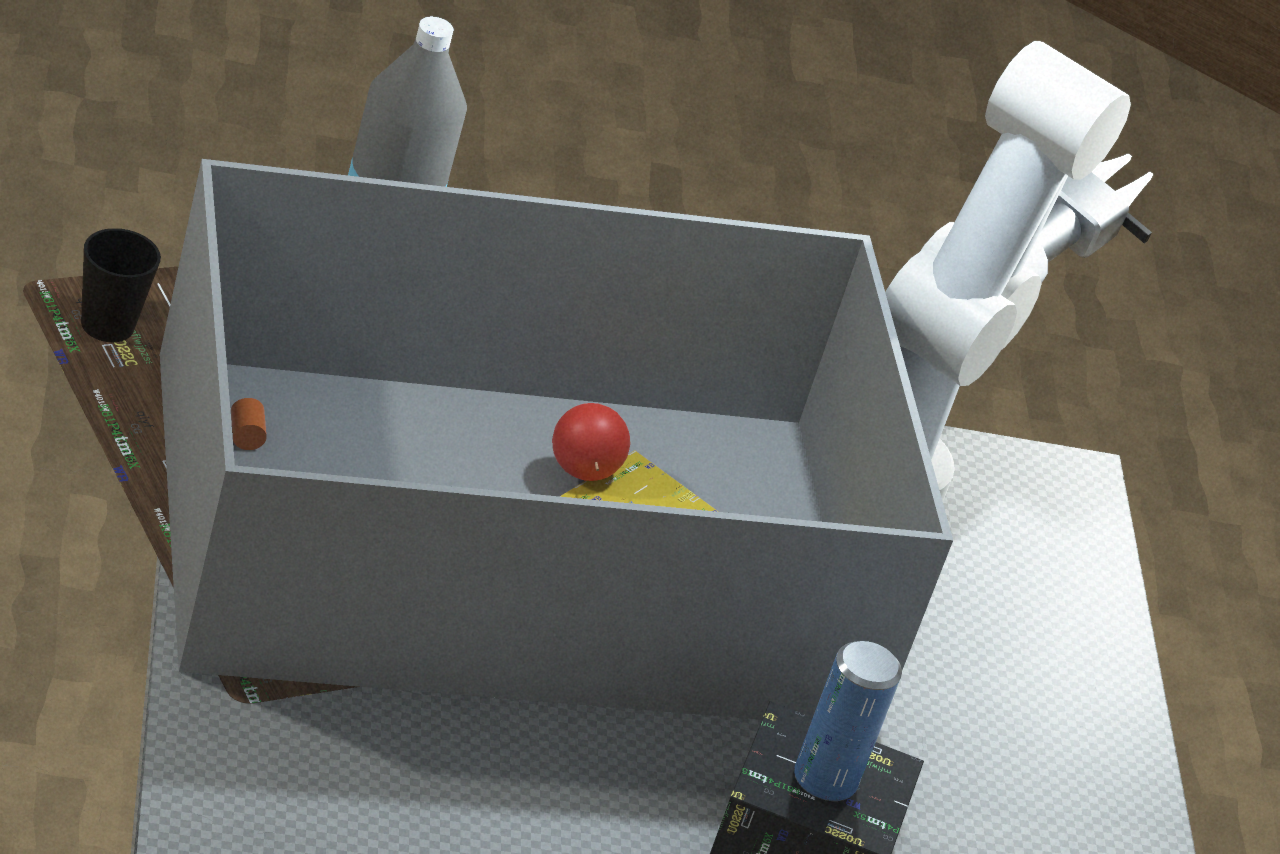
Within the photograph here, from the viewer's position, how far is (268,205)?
3438 mm

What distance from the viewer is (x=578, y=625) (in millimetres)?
3268

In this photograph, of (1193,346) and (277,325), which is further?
(1193,346)

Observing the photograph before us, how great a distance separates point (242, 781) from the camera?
3.169 meters

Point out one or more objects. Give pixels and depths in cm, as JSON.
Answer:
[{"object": "can", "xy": [847, 720], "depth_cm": 311.5}, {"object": "cup", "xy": [116, 282], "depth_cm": 348.3}]

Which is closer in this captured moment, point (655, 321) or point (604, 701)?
point (604, 701)

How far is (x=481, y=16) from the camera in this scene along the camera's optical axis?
5760 mm

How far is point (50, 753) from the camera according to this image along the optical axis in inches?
175.00

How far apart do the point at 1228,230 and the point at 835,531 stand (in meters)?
2.689

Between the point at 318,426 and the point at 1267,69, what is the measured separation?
287.6 cm

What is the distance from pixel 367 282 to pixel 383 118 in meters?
0.144

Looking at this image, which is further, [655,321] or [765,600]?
[655,321]

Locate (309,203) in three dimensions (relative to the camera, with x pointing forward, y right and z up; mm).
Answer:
(3442, -285, 193)

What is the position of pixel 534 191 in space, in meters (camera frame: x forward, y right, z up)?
(5.467, -0.144, 0.322)

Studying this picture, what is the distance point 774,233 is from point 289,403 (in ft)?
1.489

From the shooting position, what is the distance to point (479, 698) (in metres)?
3.306

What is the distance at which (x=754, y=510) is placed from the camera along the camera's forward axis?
3.572 metres

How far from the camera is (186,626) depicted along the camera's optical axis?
3227 millimetres
